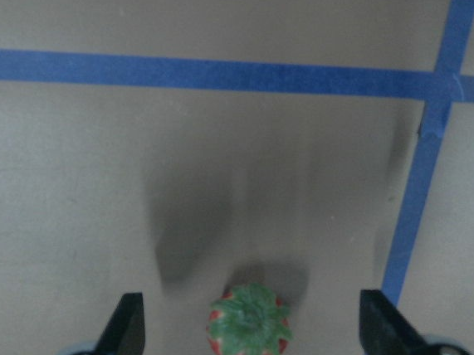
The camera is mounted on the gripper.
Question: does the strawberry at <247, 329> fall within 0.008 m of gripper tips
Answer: No.

